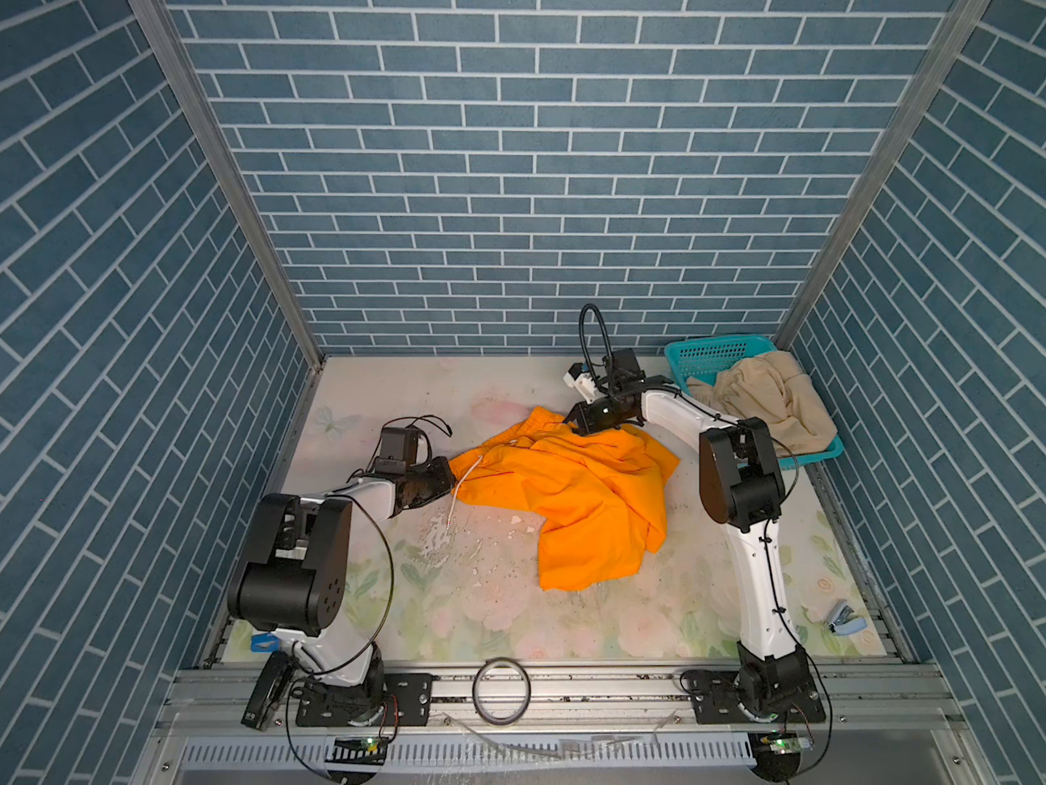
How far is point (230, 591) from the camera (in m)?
0.470
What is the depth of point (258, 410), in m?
1.030
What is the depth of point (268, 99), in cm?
83.0
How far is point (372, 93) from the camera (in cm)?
81.8
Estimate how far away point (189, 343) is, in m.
0.814
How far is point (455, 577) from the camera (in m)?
0.884
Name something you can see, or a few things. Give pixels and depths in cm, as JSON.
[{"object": "small blue white clip", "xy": [845, 623], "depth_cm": 80.9}, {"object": "black device beside left base", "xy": [258, 712], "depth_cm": 71.3}, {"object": "aluminium front rail", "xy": [559, 727], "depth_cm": 73.4}, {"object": "coiled black cable", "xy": [482, 712], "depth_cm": 73.3}]
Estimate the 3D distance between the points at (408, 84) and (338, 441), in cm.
72.0
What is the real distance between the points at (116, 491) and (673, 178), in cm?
104.7
